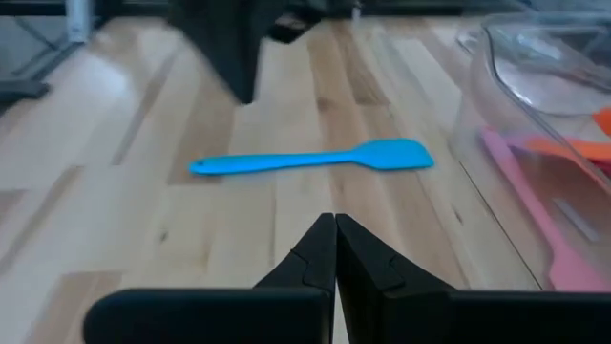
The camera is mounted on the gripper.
Need depth of the point at 9,128 from the camera.
(A) 19.5 cm
(B) 12.6 cm
(C) 30.2 cm
(D) 8.1 cm
C

Estimate the camera's range to the spatula @ 310,159.
(A) 27.3 cm
(B) 55.3 cm
(C) 6.6 cm
(D) 13.4 cm
A

Checking: how far is the point at 580,32 from my camera right now?
(A) 51.1 cm
(B) 26.0 cm
(C) 36.4 cm
(D) 71.6 cm
B

how far the spatula @ 310,159 from the point at 580,32
(A) 48.5 cm
(B) 25.1 cm
B

Estimate the camera's range to the point at 458,149.
(A) 48.4 cm
(B) 29.2 cm
B

What's the 3D distance the point at 581,43 to the point at 56,117?
(A) 50.5 cm
(B) 4.8 cm
(C) 23.0 cm
(D) 10.5 cm
A

How far from the camera would you say the point at 56,117 is?
(A) 45.9 cm
(B) 31.8 cm
B

